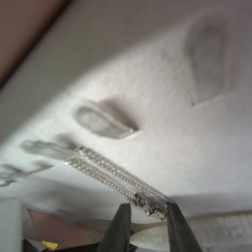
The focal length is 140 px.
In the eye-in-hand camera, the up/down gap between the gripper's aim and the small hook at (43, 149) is 48 mm up.
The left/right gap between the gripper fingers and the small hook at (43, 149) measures 49 mm to the left.
